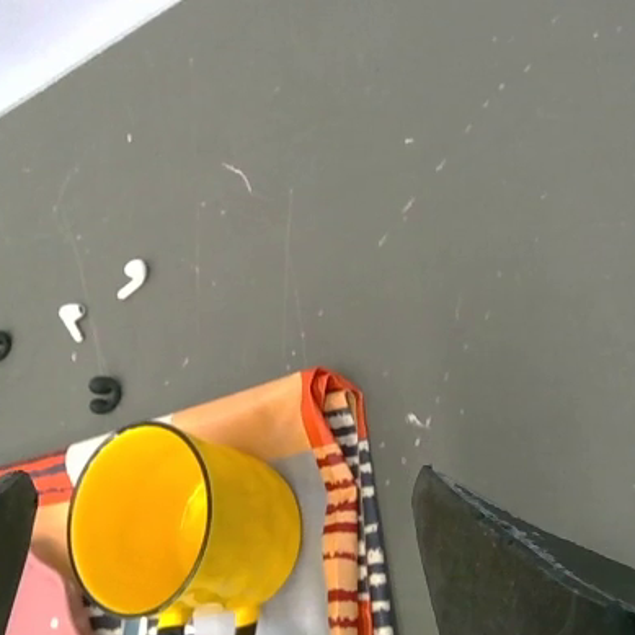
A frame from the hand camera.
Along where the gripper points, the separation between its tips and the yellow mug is 3.8 inches.
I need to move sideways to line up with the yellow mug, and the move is 1.1 inches left.
